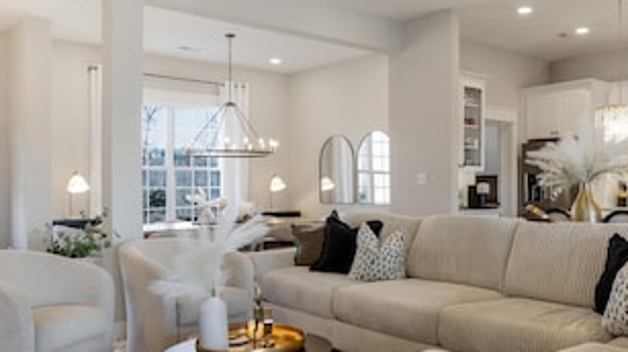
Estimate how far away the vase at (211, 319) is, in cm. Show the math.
Edge pixels: (214, 294), (213, 351)
Physical size: about 24.7 cm
Size in pixels = sqrt((214 - 213)^2 + (351 - 294)^2) = 57 px
Focal length: about 610 px
Distance = focal length * physical size / size in pixels = 610 * 24.7 / 57 = 264.3 cm
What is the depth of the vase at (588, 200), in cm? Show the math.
Edge pixels: (586, 183), (586, 222)
Physical size: about 25.3 cm
Size in pixels = 222 - 183 = 39 px
Distance = focal length * physical size / size in pixels = 610 * 25.3 / 39 = 395.7 cm
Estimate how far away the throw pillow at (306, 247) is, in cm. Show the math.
Edge pixels: (308, 224), (308, 266)
Physical size: about 33.3 cm
Size in pixels = 266 - 224 = 42 px
Distance = focal length * physical size / size in pixels = 610 * 33.3 / 42 = 483.6 cm
